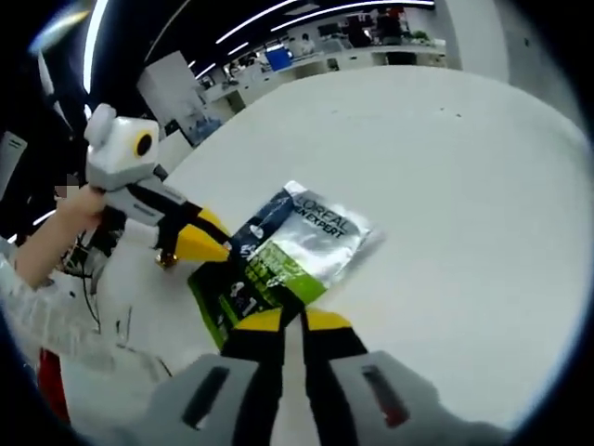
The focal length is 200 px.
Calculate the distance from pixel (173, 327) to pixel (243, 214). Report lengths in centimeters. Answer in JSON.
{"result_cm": 14.9}

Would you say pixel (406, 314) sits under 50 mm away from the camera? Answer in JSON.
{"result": false}

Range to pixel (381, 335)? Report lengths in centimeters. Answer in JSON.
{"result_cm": 9.3}

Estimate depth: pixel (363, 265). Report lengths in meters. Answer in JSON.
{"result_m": 0.128}

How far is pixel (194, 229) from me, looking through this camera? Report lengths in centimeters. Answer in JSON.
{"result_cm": 15.4}

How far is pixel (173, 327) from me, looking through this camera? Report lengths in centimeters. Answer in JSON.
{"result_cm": 14.7}

